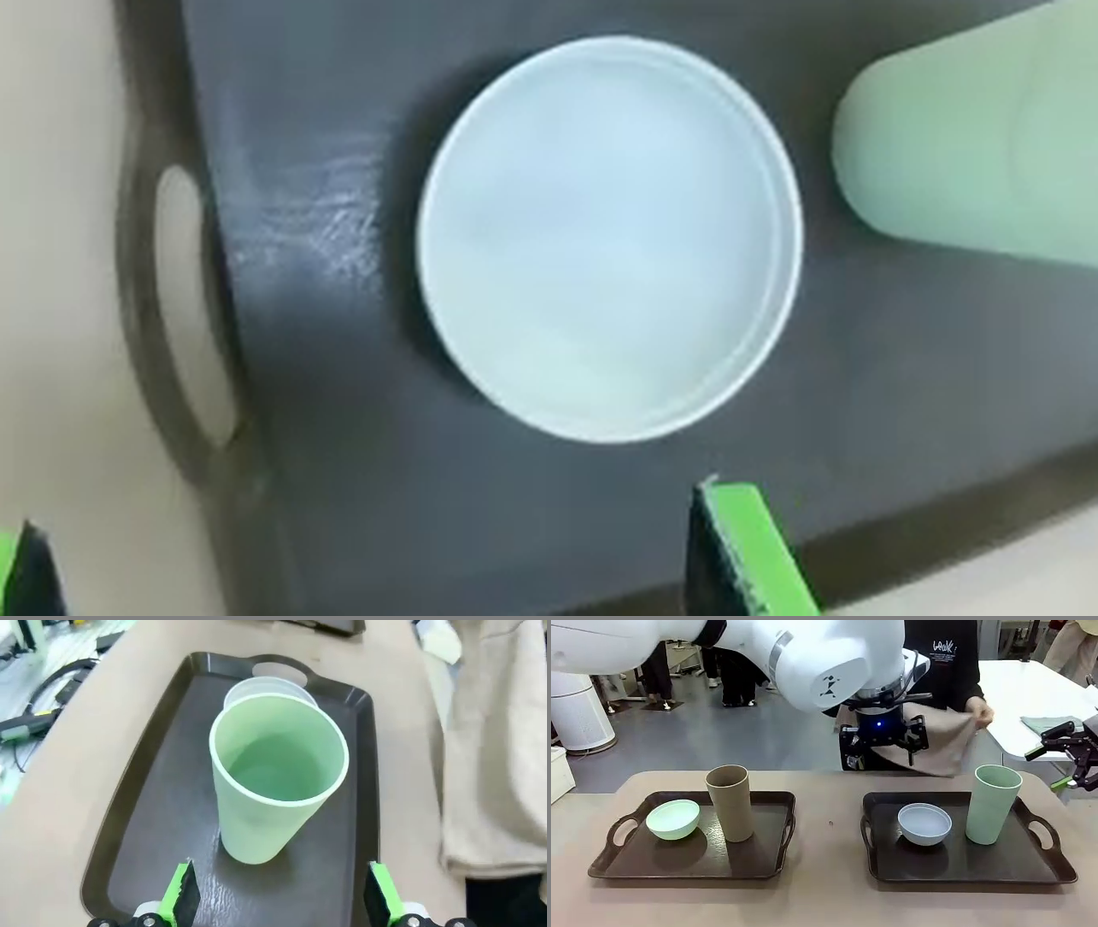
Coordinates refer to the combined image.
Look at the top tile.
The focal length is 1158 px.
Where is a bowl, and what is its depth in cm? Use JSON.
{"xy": [613, 238], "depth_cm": 33.5}
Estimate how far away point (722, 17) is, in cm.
38.6
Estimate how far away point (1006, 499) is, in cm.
39.8
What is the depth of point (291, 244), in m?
0.35
